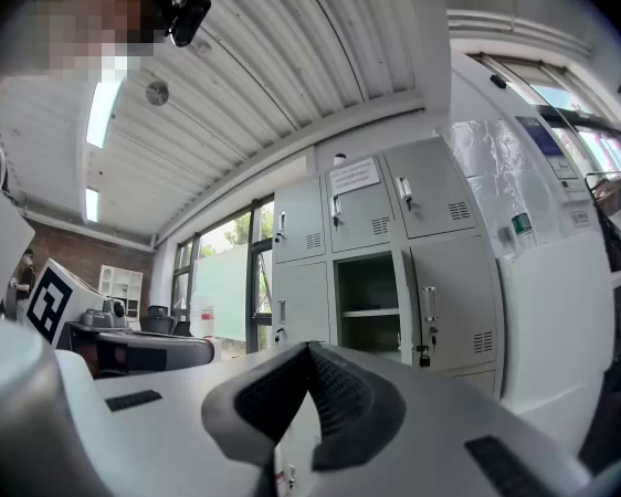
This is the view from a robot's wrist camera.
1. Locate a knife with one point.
no knife in view
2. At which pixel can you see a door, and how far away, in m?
(424, 307), 0.449 m
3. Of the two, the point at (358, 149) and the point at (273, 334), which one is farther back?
the point at (358, 149)
